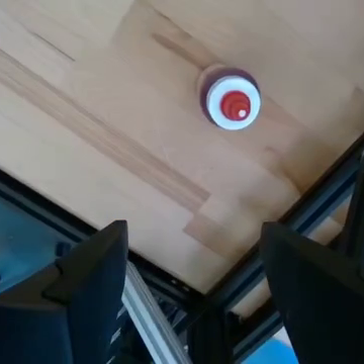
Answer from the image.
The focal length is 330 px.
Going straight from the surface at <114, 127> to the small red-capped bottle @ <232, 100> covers 0.135 meters.
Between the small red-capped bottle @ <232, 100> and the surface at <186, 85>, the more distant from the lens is the surface at <186, 85>.
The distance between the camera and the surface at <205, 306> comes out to 0.333 meters.
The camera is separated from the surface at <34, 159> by 0.288 meters.
